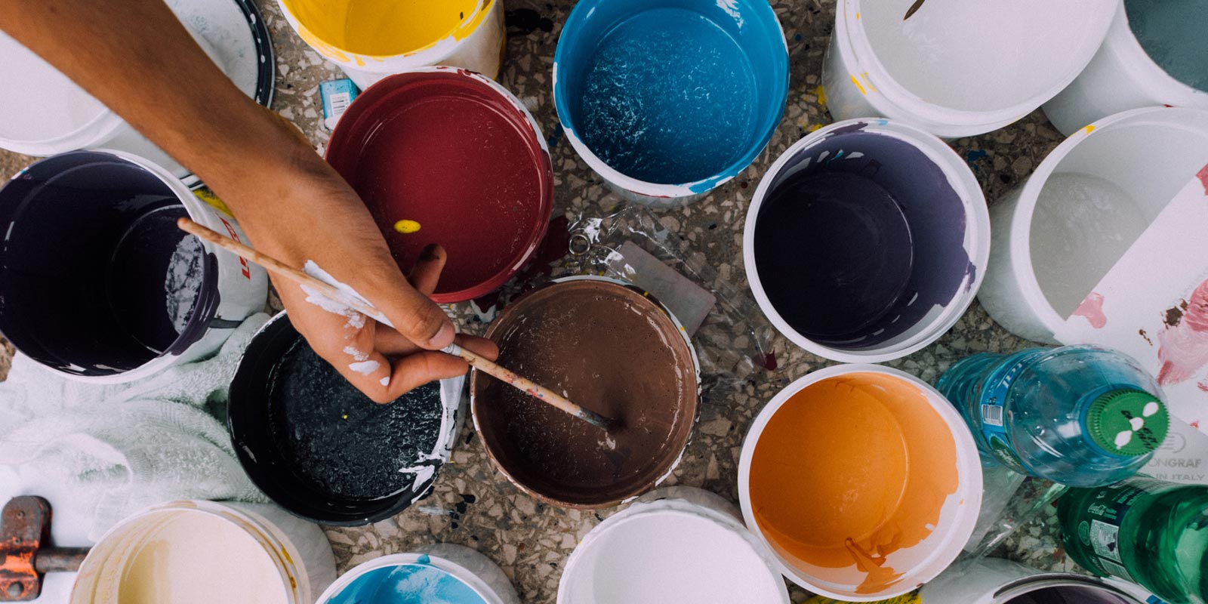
Is the clear plastic bottle located at <1060, 411> farther from the camera than the paint bucket located at <867, 241>?
No.

Given 270 millimetres, is the red paint bucket located at <450, 174> nearer the camera than that?
No.

From the camera, how far is the brown paint bucket located at <598, 378>?
Its depth is about 486 millimetres.

Range to the black paint bucket located at <334, 434>?
I'd say 513 millimetres.

Can you tell me whether point <76, 232> or point <300, 173> is closer to the camera?
The nearer one is point <300, 173>.

Which is farther away in this picture, the paintbrush located at <383, 319> or point <1169, 158>?
Point <1169, 158> is the farther one.

Give me the depth of point <87, 154>.
I'd say 449 millimetres.

